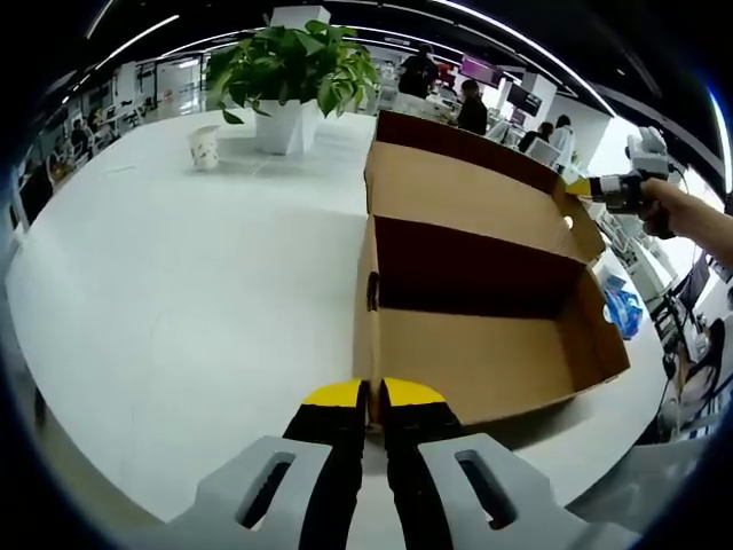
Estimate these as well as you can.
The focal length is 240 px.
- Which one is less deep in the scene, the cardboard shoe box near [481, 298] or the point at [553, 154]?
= cardboard shoe box near [481, 298]
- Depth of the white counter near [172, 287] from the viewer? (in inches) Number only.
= 7.9
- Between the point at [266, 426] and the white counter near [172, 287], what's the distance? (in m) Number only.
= 0.184
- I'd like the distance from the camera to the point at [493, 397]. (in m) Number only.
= 0.180
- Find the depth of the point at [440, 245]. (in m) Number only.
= 0.199
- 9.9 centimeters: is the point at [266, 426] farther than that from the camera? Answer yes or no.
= Yes.
